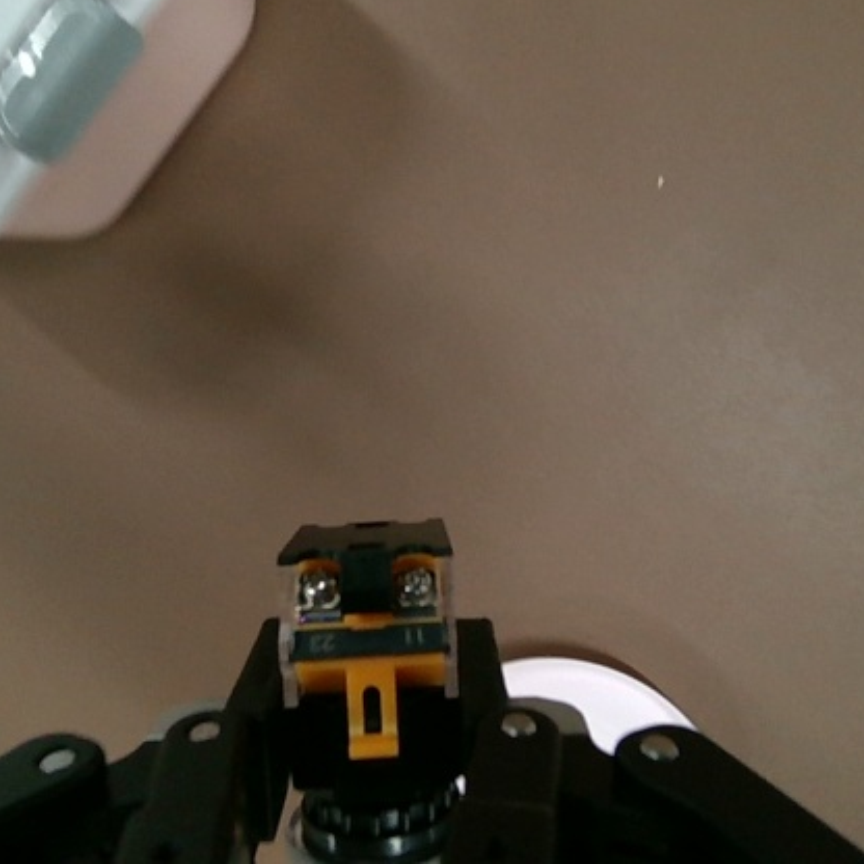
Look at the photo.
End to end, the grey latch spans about 2.6 inches.
